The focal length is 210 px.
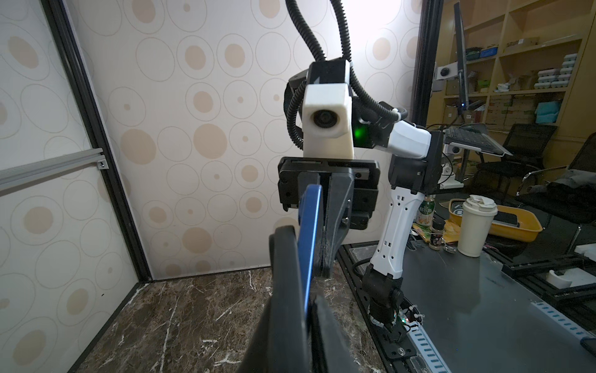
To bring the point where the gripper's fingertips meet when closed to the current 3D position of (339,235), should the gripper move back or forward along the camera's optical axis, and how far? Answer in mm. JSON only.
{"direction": "forward", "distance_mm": 99}

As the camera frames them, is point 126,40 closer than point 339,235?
No

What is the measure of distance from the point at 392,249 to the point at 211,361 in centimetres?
50.1

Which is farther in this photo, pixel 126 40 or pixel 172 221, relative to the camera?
pixel 172 221

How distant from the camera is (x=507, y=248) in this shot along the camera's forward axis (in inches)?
38.77

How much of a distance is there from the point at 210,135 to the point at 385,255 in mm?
601

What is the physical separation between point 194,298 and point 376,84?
0.864m

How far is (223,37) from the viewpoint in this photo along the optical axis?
23.46 inches

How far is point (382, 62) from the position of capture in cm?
66.2

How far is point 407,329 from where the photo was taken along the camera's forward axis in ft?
1.705

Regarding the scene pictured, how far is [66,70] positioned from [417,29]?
1.009 meters

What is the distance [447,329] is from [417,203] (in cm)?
32.1

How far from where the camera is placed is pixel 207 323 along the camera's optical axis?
572 mm

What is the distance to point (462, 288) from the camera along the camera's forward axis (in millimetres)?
630

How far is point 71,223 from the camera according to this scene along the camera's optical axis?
1.788 feet

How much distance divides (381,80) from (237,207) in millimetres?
636

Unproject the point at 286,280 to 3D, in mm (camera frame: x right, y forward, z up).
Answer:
(-3, 65, -27)

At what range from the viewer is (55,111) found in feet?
1.727

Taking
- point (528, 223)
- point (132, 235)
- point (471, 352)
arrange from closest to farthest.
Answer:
point (471, 352), point (132, 235), point (528, 223)

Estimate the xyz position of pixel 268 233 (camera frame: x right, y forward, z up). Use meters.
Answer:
(-0.102, 0.807, -0.170)

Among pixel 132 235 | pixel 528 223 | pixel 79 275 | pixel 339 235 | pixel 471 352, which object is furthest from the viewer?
pixel 528 223

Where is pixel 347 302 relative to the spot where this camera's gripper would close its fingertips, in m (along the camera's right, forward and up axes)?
(0.153, 0.514, -0.264)

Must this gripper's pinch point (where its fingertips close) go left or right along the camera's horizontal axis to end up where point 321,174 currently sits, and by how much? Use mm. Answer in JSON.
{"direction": "right", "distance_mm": 25}

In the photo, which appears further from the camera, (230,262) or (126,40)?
(230,262)

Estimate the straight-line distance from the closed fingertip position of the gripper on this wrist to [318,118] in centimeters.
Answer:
12.1

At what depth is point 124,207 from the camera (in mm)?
693

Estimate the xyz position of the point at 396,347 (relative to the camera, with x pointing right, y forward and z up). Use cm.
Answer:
(23.5, 48.2, -34.9)
